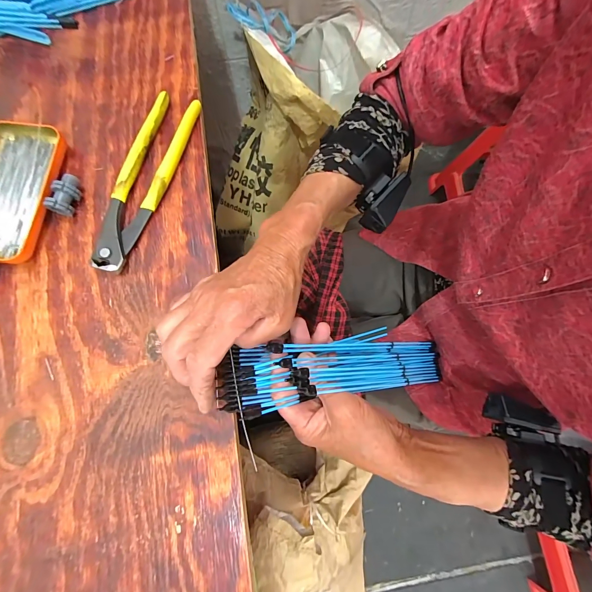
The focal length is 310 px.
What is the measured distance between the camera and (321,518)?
2.068 feet

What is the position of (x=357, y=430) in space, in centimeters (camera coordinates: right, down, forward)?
(5.1, 11.0, 25.2)

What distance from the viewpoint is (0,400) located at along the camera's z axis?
10.66 inches

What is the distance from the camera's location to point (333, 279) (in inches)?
19.24

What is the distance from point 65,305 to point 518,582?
137.1 centimetres

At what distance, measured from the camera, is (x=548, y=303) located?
0.784ft

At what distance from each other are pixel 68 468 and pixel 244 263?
229 mm

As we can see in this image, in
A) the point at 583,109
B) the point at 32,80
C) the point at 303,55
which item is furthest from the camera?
the point at 303,55

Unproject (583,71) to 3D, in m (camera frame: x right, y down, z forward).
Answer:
(0.177, -0.139, 0.189)

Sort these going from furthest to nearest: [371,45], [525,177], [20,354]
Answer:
[371,45] > [20,354] > [525,177]

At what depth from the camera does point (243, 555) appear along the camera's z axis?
247mm

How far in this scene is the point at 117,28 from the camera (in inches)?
14.47

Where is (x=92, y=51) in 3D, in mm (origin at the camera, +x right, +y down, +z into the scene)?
(-239, -288, 360)

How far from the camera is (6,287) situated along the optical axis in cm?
29.4

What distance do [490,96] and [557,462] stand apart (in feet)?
1.090

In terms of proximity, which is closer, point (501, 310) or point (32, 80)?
point (501, 310)

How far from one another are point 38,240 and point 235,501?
1.011ft

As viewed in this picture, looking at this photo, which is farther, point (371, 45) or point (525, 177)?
point (371, 45)

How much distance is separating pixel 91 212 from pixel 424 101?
1.105 ft

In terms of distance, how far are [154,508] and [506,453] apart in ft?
1.050

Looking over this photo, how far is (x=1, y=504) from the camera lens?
0.253m

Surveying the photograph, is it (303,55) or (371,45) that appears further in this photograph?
(303,55)

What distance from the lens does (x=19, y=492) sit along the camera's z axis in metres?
0.255
